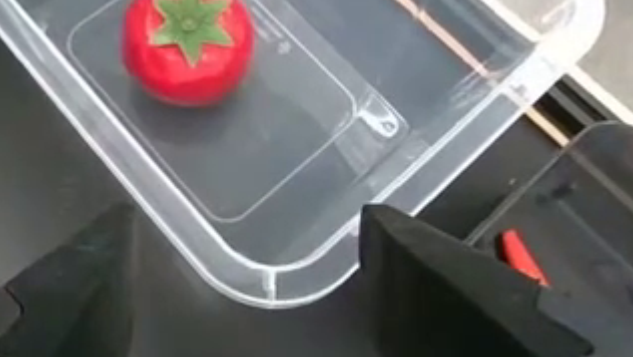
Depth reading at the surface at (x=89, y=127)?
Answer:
roughly 211 millimetres
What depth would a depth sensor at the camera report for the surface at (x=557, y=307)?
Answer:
roughly 77 millimetres
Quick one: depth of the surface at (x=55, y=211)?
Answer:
roughly 341 millimetres
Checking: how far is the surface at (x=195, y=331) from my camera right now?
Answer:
roughly 340 millimetres
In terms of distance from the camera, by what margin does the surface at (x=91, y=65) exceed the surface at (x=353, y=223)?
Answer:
roughly 144 millimetres
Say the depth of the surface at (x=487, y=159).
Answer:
roughly 399 millimetres
